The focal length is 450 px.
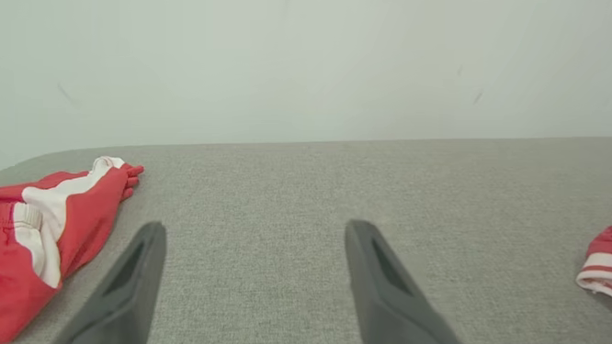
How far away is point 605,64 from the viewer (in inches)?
25.68

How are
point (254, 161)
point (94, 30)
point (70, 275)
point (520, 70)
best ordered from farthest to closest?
point (520, 70), point (94, 30), point (254, 161), point (70, 275)

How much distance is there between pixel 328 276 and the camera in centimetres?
27.3

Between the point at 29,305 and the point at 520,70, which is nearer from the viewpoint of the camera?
the point at 29,305

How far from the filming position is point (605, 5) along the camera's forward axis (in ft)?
2.04

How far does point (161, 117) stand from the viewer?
0.63 meters

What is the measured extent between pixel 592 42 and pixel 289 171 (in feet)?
1.58

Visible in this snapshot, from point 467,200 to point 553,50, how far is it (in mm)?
392

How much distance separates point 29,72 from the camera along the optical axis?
59.2 cm

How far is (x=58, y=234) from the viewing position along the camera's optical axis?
10.65 inches

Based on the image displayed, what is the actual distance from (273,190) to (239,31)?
12.14 inches

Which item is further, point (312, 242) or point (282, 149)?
point (282, 149)

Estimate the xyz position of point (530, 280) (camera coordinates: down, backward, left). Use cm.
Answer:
(6.5, -27.5, -13.3)

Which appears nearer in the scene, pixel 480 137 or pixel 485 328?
pixel 485 328

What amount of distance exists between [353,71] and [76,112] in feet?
1.29

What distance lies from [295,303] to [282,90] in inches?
16.66

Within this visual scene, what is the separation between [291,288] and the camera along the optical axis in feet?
0.86

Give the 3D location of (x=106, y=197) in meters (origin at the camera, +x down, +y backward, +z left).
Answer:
(0.019, -0.322, 0.151)

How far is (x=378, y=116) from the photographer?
2.157ft

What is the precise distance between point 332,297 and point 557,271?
14.0cm

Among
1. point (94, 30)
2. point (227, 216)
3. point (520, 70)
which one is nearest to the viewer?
point (227, 216)

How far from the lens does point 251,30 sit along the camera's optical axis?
59.8cm

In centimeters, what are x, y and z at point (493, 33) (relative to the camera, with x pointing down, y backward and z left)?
(-17.7, -62.4, -23.9)
